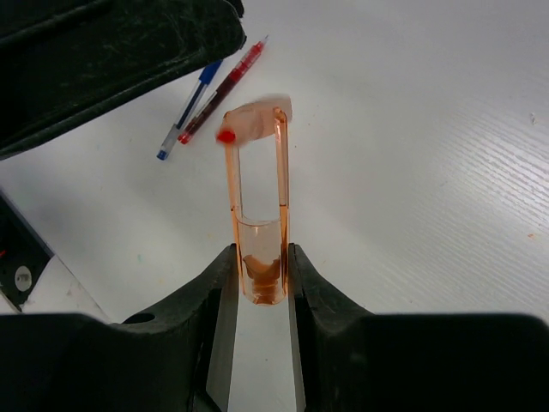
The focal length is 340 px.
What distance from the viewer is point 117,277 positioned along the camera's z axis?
34.7cm

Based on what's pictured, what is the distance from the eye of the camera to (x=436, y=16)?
239mm

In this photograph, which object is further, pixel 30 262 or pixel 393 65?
pixel 30 262

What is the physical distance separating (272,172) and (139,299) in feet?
0.610

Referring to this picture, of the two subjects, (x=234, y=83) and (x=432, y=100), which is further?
(x=234, y=83)

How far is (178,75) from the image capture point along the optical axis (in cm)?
9.6

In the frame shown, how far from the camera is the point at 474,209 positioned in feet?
0.730

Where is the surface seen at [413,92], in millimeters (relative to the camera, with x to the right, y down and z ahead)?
(99, -84, 242)

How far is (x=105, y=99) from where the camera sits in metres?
0.096

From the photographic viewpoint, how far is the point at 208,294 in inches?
3.57

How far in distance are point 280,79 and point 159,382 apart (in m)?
0.269

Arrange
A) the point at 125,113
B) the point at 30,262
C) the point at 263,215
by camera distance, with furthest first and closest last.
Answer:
the point at 30,262 → the point at 125,113 → the point at 263,215

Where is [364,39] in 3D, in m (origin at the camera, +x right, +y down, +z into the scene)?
(0.068, -0.130, 0.259)

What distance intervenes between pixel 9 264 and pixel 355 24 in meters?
0.465

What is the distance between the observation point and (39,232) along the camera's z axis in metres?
0.401

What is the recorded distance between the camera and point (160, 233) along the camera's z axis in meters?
0.327

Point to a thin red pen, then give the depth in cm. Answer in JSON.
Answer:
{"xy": [230, 86], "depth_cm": 30.2}

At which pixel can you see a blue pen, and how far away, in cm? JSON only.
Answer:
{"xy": [187, 110], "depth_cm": 31.9}

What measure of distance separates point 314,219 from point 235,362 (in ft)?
0.459
